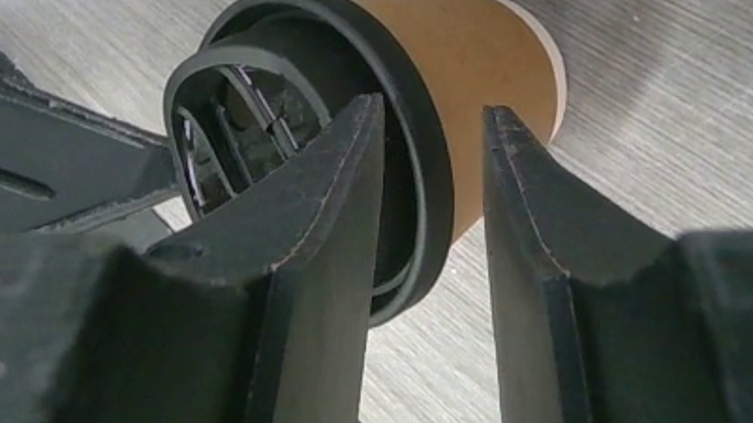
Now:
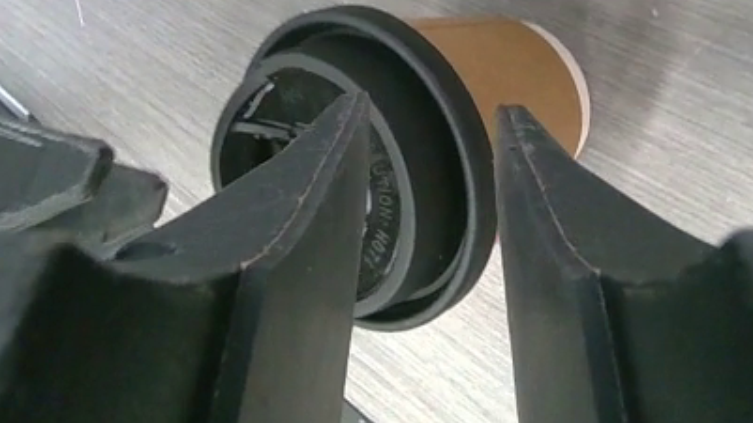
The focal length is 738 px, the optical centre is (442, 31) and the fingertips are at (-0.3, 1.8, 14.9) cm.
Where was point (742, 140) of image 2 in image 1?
[711, 159]
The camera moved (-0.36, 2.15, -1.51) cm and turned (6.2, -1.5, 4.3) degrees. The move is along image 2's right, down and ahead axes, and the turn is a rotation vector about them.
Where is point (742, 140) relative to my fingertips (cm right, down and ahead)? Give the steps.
Match in image 1: (711, 159)
Lens distortion: small
Corrected for the turn = (711, 159) rotated by (-6.2, 1.5, -4.3) degrees = (752, 223)
Parallax in y = 223 − 140 = 83 px
Pixels from centre = 223 − 31 = 192 px
Depth = (focal length × move down − pixels from centre × move ahead) / parallax = (738 × 2.15 − 192 × (-1.51)) / 83 = (1586.7 − (-289.92)) / 83 = 1876.62 / 83 = 22.6 cm
Right of the camera = (x − centre x) × depth / focal length = (742 − 442) × 22.6 / 738 = 9.2 cm
Down from the camera = (y − centre y) × depth / focal length = (140 − 31) × 22.6 / 738 = 3.3 cm
Offset = (right, down, depth) − fingertips = (9.2, 3.3, 22.6) − (-0.3, 1.8, 14.9) = (9.5, 1.5, 7.7) cm
Would closing now pinch that exact spot? no
